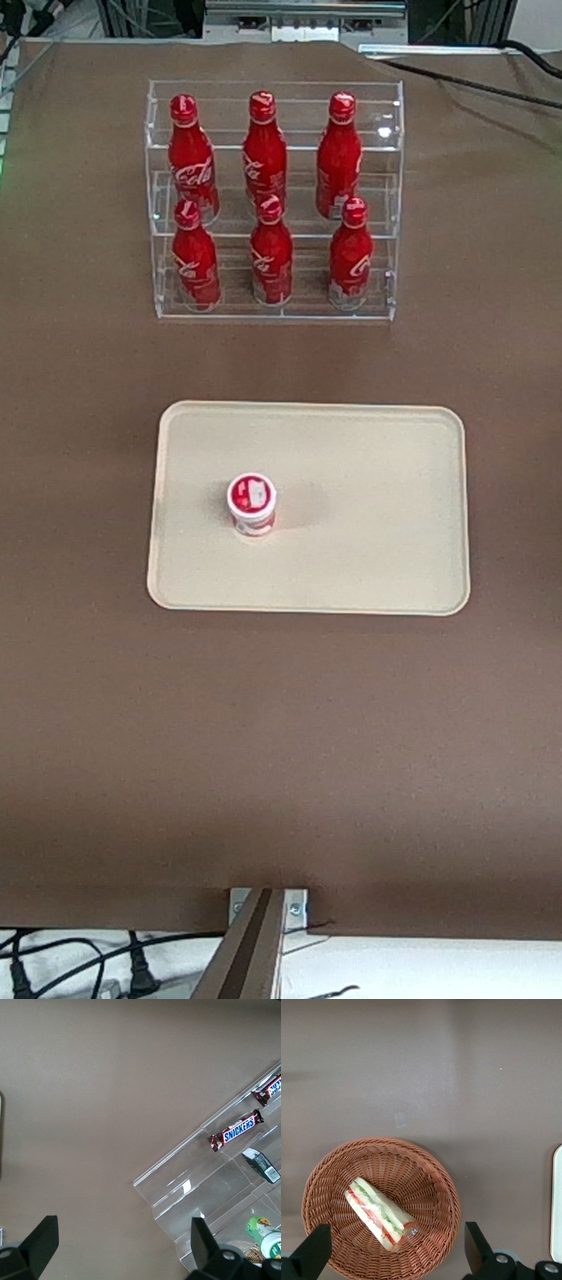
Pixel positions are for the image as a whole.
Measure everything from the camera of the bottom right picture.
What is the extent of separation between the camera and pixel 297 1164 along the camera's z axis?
0.463 metres

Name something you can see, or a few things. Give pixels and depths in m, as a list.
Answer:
- sandwich [380, 1213]: 0.377 m
- basket [318, 1181]: 0.418 m

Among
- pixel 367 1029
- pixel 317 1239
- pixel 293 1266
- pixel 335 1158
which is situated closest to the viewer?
pixel 293 1266

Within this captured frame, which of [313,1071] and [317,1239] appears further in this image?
[313,1071]

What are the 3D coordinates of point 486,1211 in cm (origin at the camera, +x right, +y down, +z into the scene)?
(13.6, 15.1, 47.6)

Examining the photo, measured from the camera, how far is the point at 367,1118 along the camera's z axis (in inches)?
17.91

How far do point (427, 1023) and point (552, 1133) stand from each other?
1.075ft

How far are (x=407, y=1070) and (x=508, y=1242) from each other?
0.415m

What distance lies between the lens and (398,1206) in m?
0.435

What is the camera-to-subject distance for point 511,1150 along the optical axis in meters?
0.464

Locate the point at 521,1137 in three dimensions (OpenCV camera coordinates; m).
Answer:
(0.201, -0.004, 0.462)

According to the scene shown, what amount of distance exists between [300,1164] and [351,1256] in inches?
8.59

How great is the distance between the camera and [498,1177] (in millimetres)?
470

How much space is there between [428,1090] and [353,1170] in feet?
0.715

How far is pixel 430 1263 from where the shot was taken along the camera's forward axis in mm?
429

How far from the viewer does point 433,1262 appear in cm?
42.6

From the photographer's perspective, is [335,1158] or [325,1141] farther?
[325,1141]

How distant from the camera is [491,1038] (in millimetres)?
442
